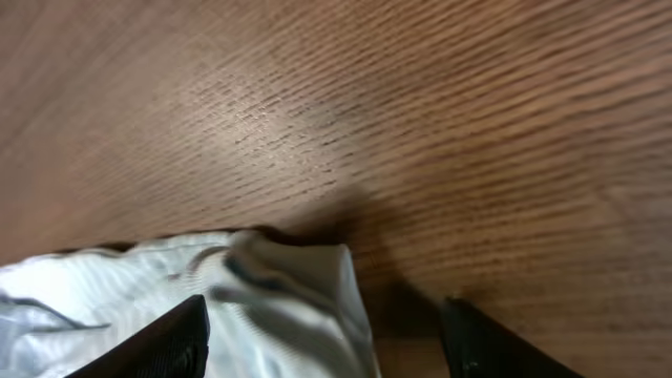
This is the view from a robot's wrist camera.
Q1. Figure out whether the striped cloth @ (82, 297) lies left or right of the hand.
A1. left

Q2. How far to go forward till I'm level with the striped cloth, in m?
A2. around 0.066 m

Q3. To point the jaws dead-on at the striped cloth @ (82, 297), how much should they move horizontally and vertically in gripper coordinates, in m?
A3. 0.134 m to the left, 0.057 m down

